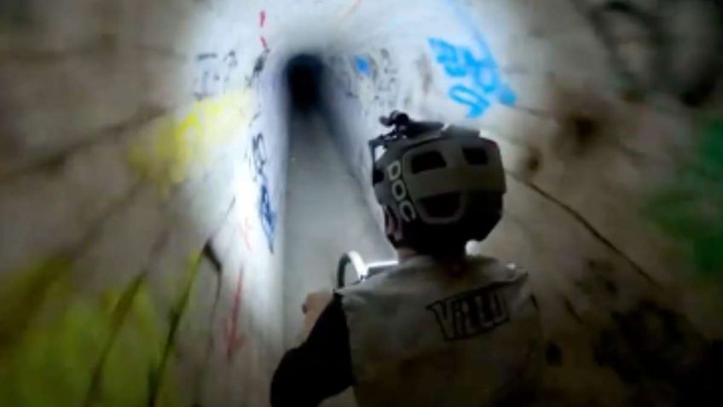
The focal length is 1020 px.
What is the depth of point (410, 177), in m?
1.759
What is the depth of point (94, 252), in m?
1.333
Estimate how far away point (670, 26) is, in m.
1.647
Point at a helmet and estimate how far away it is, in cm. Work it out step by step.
Location: (436, 183)
Endpoints: (381, 120), (485, 236)
Span in the image = √((485 - 381)² + (236 - 120)²) = 156 px
True span ≈ 27.0 cm
Depth = focal length × true span / span in the image = 1020 × 27.0 / 156 = 176.5 cm
